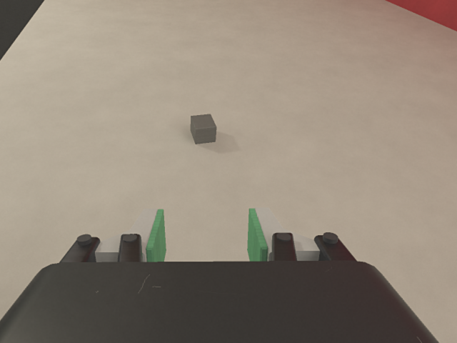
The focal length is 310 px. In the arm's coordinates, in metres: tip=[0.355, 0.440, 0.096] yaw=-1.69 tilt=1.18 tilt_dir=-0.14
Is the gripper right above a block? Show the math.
Block: pixel (203, 128)
Going straight down, the gripper lands at: (199, 335)
Error right in the image ≈ 0.002 m
Error up in the image ≈ 0.216 m
Image right, in the arm's axes = (cos(yaw), sin(yaw)) = (cos(-1.69), sin(-1.69)) = (-0.119, -0.993)
Image up, in the arm's axes = (-sin(yaw), cos(yaw)) = (0.993, -0.119)
Move = error right * image right + error up * image up = 0.002 * (-0.119, -0.993) + 0.216 * (0.993, -0.119) = (0.214, -0.028) m
Target = tip + move = (0.355, 0.440) + (0.214, -0.028) = (0.569, 0.412) m
Length of the move = sqrt(0.214^2 + (-0.028)^2) = 0.216 m
Lined up (within 0.02 m)? 0.216 >= 0.02, so no
